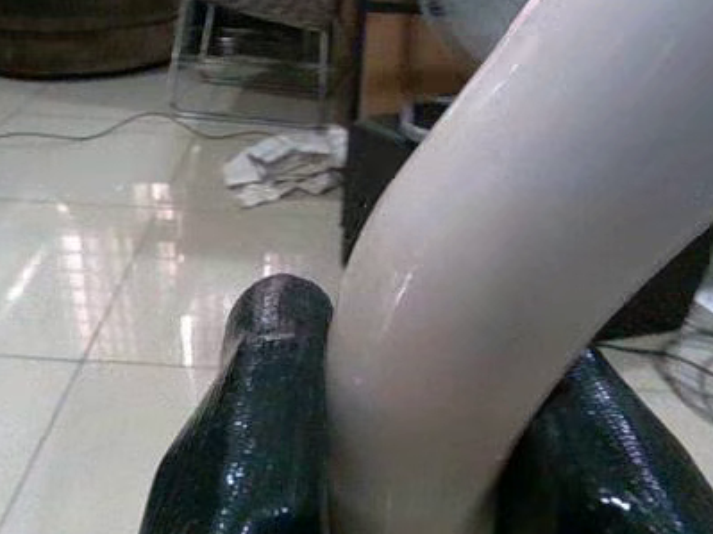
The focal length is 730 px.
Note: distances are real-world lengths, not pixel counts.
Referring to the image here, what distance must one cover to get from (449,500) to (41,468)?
92.1cm

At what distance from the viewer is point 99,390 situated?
3.249 ft

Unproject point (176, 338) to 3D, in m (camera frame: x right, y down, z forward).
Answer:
(-0.276, 0.109, 1.100)

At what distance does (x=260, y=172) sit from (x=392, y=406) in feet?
4.987

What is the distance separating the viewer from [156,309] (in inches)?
45.62

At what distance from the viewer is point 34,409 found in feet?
3.124

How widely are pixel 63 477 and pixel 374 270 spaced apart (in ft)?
2.977

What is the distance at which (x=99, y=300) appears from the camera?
3.826ft

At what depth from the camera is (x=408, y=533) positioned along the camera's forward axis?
0.249 ft

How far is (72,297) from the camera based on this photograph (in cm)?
117.0

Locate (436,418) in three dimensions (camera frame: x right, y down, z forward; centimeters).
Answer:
(0.7, 1.3, 6.4)

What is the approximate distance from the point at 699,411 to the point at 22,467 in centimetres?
91.3

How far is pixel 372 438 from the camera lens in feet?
0.231

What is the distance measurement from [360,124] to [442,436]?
1150 mm

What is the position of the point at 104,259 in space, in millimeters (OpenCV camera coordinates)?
(-446, -12, 1270)

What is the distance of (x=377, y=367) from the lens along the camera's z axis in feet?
0.216

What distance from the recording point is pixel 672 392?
1075 millimetres
